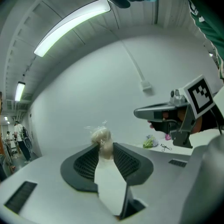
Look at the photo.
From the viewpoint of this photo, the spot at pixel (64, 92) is 91.7 cm away.
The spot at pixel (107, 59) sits 73.7 cm from the camera.
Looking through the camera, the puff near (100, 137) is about 10.4 cm away.
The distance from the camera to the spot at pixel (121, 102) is 70.2 cm.
